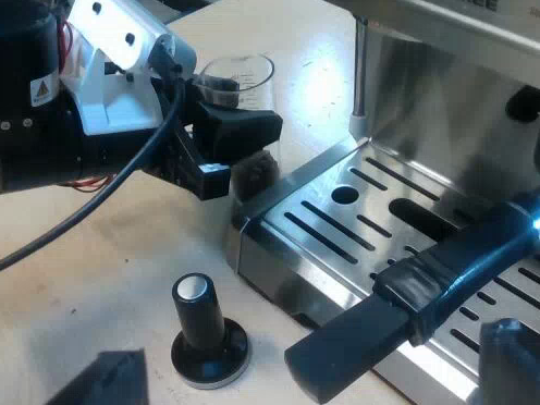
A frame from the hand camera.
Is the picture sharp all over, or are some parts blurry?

It's a bit soft overall, and the dark shapes at the bottom corners are especially blurry.

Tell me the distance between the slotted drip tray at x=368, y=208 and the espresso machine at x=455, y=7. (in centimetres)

approximately 21.6 cm

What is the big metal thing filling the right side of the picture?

It looks like a stainless steel espresso machine.

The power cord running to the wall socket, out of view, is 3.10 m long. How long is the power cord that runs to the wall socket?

3.10 m

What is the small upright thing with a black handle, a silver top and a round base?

A coffee tamper

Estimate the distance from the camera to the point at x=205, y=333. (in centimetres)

approximately 39.9 cm

